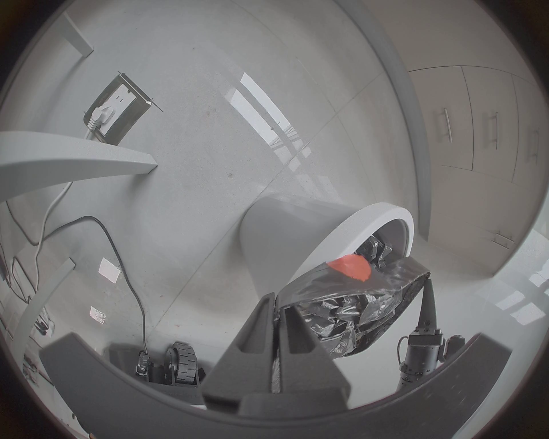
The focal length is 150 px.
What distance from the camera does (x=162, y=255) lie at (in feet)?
0.858

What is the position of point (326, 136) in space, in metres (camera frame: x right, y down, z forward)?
(0.135, -0.215, 0.339)

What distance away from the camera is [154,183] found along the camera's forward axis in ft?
0.727

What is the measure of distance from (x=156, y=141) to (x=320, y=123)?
0.363 metres

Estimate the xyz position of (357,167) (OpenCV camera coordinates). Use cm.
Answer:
(26.5, -16.5, 41.7)

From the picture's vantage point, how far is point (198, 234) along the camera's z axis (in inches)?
11.19

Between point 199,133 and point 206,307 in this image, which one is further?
point 206,307

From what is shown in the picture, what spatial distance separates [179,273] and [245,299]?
0.196 metres

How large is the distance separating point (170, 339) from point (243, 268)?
358mm

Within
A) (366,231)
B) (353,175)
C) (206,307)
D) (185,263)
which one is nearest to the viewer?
(366,231)

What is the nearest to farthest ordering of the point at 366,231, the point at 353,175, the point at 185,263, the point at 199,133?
the point at 366,231 → the point at 199,133 → the point at 185,263 → the point at 353,175

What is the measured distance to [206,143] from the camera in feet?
0.791

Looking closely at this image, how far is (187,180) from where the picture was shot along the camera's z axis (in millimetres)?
248

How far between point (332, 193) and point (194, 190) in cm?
34.9

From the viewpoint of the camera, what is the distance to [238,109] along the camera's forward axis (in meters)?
0.243

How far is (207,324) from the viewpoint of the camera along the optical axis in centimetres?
35.8

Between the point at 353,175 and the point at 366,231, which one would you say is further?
the point at 353,175

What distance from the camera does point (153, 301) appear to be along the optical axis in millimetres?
274

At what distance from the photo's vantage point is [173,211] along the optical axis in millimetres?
251

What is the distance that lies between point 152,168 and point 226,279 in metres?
0.289

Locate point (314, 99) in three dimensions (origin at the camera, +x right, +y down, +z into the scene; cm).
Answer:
(9.8, -29.4, 29.6)

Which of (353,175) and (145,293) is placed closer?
(145,293)

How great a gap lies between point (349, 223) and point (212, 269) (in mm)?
322
